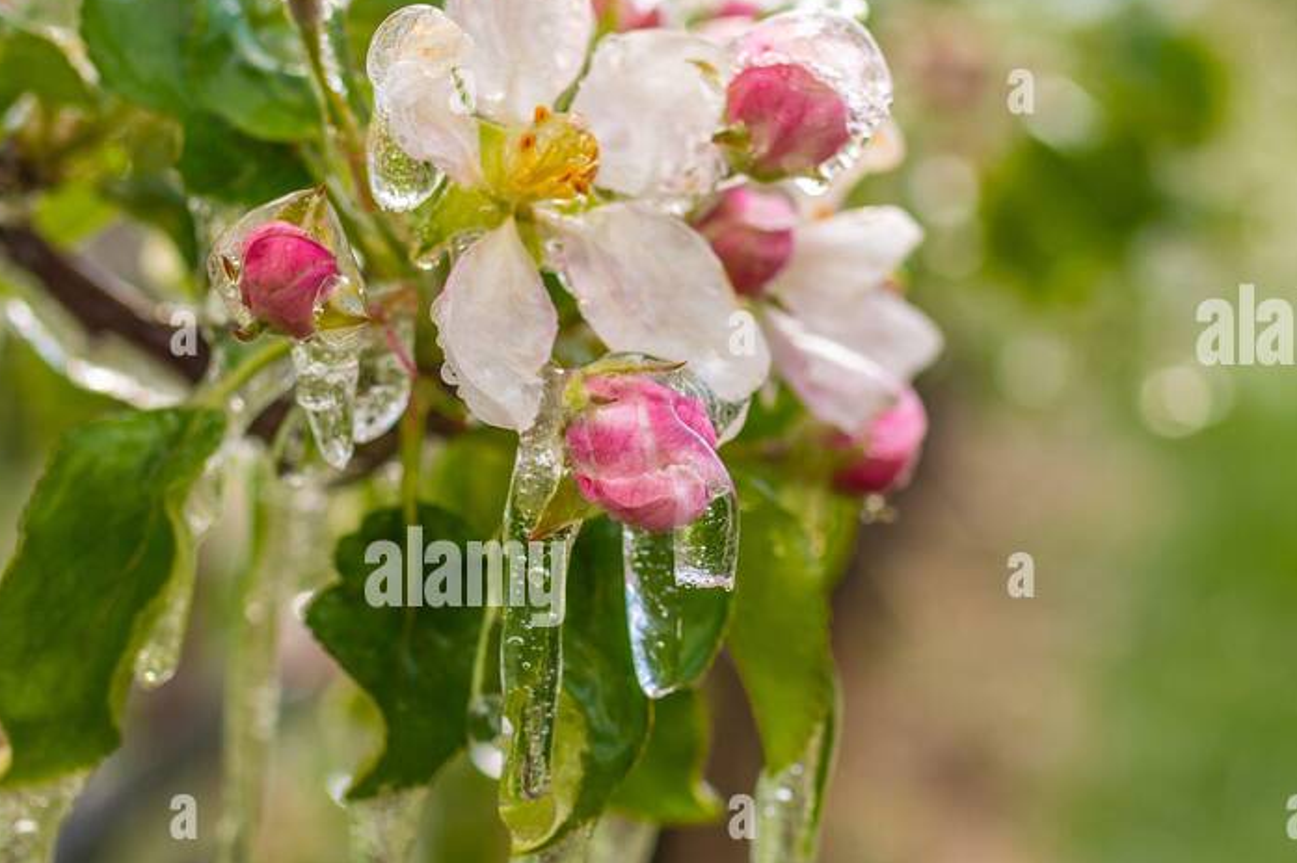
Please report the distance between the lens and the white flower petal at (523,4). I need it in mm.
267

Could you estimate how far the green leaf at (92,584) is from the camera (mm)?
277

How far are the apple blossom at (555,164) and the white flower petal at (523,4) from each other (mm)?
12

